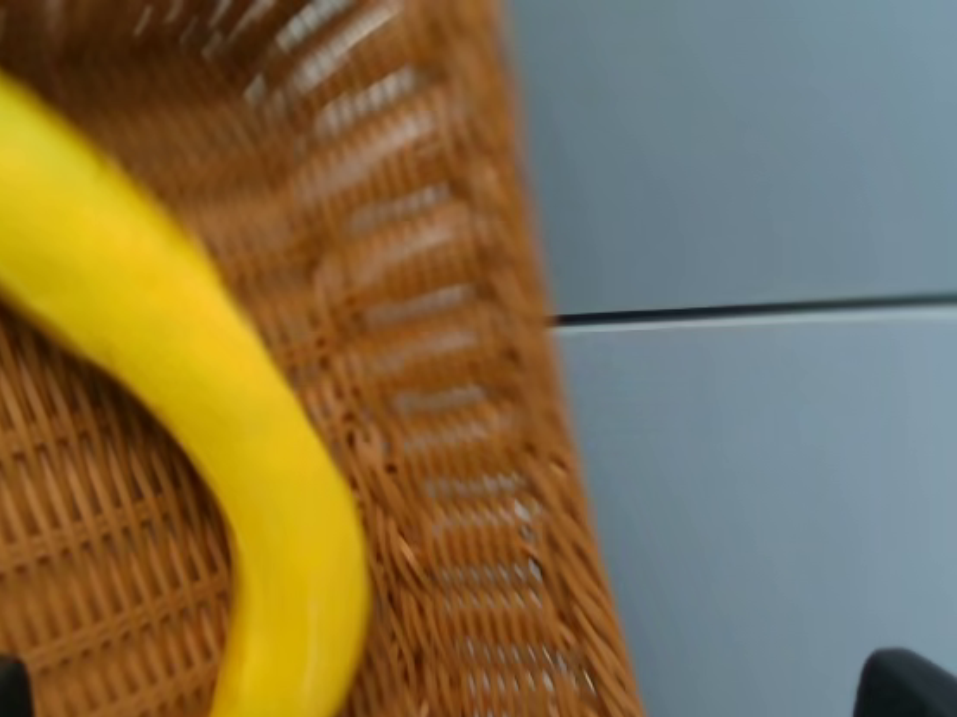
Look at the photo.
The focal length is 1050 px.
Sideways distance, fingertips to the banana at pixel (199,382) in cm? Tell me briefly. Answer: Probably 4.7 centimeters left.
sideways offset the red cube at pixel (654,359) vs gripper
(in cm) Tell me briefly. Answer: I can't spot any red cube.
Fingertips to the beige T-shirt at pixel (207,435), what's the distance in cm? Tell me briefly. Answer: This image doesn't seem to have a beige T-shirt in it.
